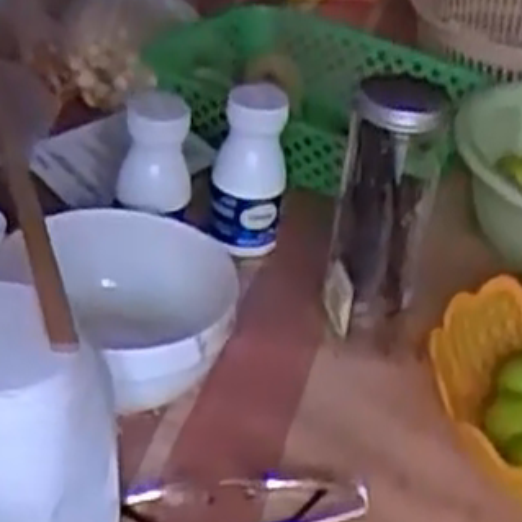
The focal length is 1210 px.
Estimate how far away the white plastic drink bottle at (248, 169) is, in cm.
79.2
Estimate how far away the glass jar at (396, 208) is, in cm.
71.6
